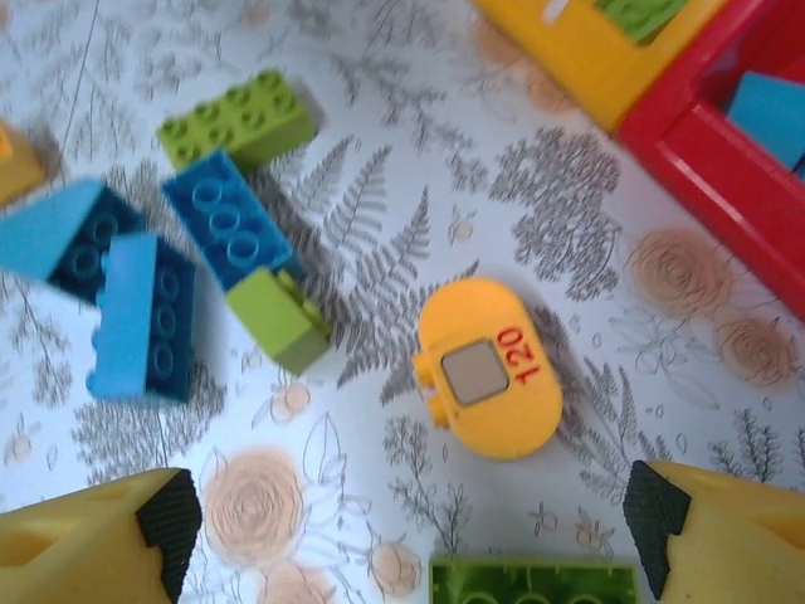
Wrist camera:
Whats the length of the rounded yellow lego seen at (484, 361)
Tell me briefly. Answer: It measures roughly 6.2cm.
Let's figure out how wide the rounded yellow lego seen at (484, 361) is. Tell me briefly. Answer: My estimate is 3.8cm.
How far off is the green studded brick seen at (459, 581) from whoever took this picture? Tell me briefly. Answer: Looks like 15.4cm.
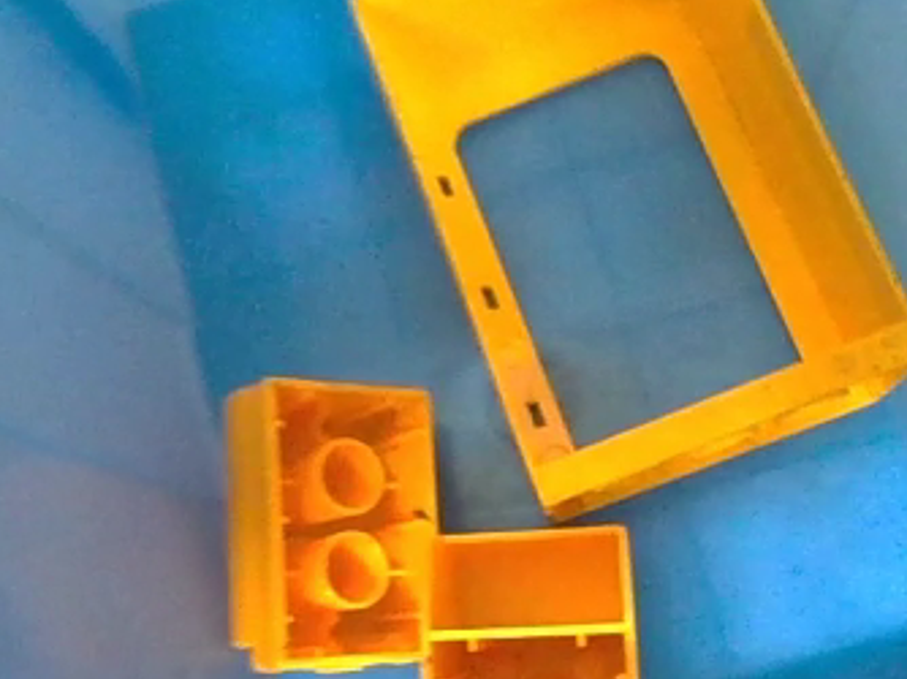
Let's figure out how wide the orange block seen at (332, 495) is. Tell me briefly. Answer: My estimate is 3.4cm.
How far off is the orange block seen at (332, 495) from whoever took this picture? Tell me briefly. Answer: Looks like 18.0cm.
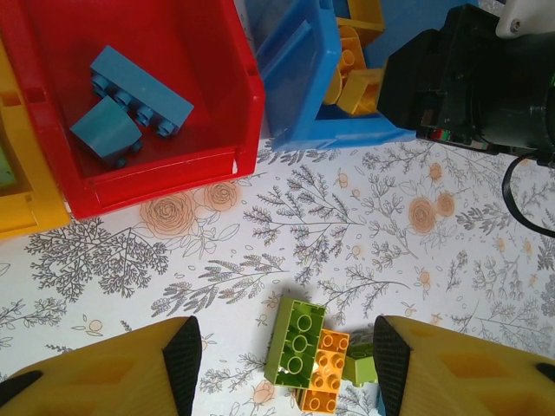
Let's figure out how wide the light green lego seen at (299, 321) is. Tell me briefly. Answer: My estimate is 3.5cm.
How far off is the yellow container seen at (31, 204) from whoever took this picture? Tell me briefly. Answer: Looks like 17.6cm.
